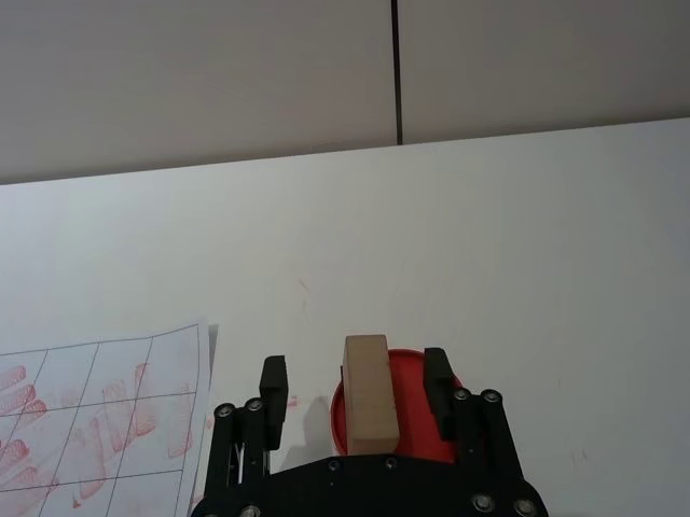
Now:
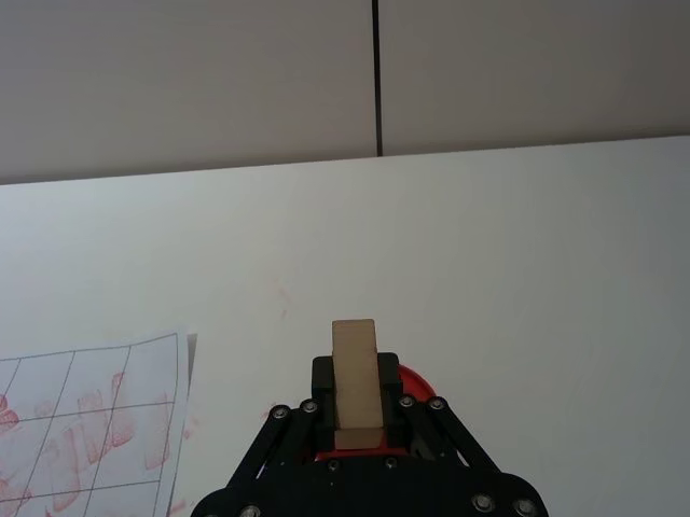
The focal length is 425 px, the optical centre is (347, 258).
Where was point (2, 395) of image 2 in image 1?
[31, 386]
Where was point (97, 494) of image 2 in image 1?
[122, 483]
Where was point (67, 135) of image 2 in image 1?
[90, 132]
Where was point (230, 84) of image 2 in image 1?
[247, 75]
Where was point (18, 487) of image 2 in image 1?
[47, 474]
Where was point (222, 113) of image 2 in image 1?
[241, 105]
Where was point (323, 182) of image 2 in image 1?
[343, 172]
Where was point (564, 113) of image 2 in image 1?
[593, 94]
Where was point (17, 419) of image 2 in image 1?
[45, 408]
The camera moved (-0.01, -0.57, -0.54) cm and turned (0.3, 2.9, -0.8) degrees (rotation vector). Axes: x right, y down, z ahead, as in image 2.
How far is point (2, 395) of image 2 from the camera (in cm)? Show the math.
Match in image 1: (31, 386)
Lens distortion: small
Corrected for the turn = (31, 386) rotated by (-0.3, -2.9, 0.8) degrees = (-6, 389)
Disparity in x = -6 - 2 = -8 px, too small to triangulate
Estimated depth ~ 23.2 cm
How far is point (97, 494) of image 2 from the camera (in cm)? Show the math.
Match in image 1: (122, 483)
Lens distortion: small
Corrected for the turn = (122, 483) rotated by (-0.3, -2.9, 0.8) degrees = (90, 489)
Disparity in x = 90 - 97 = -7 px, too small to triangulate
Estimated depth ~ 19.7 cm
